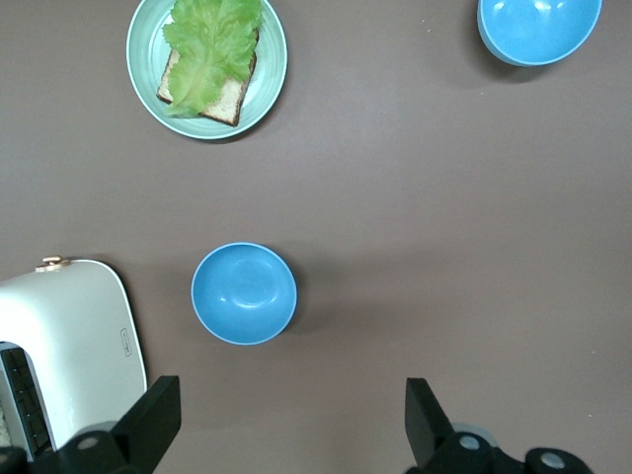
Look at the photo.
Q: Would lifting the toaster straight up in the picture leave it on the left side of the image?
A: yes
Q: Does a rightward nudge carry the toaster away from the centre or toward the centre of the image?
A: toward the centre
